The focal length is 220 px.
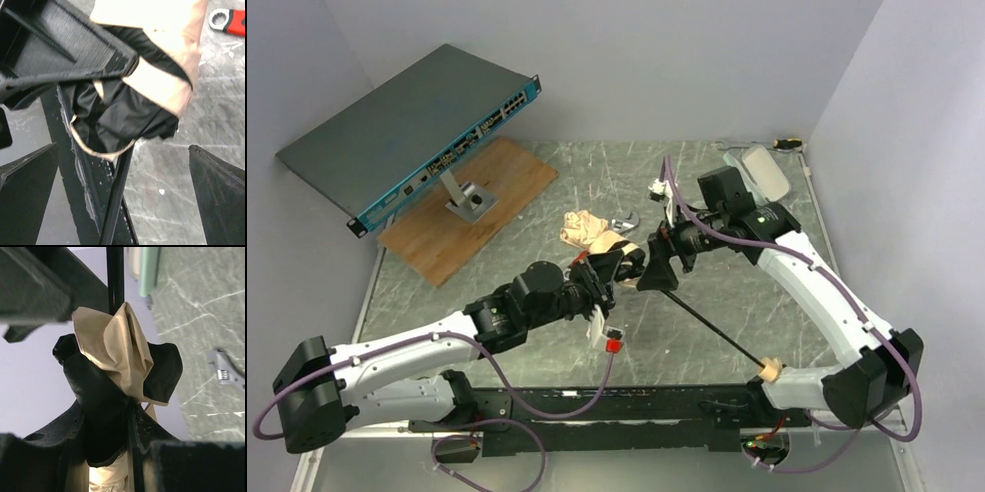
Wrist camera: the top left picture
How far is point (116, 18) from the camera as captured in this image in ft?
0.40

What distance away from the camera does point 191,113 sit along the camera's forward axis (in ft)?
1.16

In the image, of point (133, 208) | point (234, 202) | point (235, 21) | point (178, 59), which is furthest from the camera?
point (133, 208)

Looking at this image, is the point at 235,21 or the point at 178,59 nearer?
the point at 178,59

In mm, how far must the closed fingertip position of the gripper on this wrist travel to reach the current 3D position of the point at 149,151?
242

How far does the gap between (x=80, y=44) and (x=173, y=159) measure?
0.919 feet

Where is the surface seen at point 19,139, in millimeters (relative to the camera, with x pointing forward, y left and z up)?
(533, 244, -39)

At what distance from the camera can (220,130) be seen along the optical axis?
333 millimetres

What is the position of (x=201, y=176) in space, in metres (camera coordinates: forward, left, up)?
(0.121, -0.044, -0.030)

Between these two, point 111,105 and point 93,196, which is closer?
point 111,105

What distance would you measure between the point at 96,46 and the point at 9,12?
54 millimetres

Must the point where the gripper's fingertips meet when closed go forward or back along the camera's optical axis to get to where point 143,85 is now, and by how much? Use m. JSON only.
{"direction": "back", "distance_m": 0.032}

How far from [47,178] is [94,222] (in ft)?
1.08

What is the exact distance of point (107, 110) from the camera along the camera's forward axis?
0.387 ft

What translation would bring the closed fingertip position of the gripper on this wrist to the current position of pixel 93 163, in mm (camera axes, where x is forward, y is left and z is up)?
(285, 57, -62)

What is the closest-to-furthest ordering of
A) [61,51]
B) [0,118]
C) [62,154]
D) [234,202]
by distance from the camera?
1. [234,202]
2. [61,51]
3. [0,118]
4. [62,154]

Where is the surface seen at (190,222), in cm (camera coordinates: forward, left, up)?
(34.7, -10.8, -15.9)

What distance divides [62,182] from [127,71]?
39.6 centimetres

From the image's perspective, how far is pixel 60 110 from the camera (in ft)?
1.56

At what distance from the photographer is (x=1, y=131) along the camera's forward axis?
209mm

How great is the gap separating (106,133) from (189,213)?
0.29 m

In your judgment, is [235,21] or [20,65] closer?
[20,65]

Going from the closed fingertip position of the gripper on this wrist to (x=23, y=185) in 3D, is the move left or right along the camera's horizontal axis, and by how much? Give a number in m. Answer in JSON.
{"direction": "left", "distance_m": 0.046}

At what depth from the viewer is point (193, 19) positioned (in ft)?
0.37

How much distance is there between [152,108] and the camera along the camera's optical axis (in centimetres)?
11.5

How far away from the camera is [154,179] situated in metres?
0.38

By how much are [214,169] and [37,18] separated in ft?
0.44
